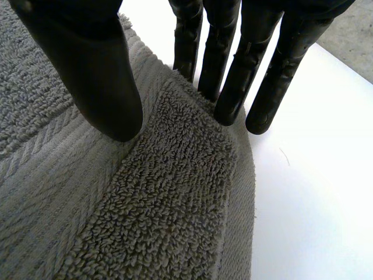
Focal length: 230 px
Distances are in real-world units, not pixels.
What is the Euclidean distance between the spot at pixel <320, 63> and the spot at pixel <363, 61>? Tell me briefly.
Best guess: 4.7 in.
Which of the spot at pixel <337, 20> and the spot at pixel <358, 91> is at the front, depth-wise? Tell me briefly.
That would be the spot at pixel <358, 91>.
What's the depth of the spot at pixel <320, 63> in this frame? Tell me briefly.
Approximately 16.8 in.
